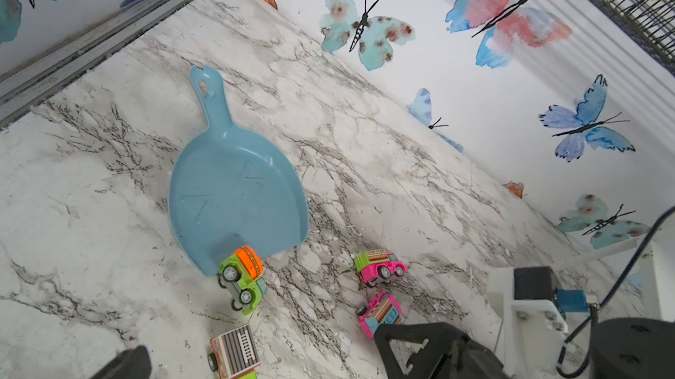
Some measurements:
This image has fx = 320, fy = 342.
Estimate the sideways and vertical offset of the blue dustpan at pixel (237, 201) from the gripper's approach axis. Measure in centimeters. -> Shift 6.2cm to the left and 8.2cm down.
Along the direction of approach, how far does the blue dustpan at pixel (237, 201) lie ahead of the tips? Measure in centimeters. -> The blue dustpan at pixel (237, 201): 22.7cm.
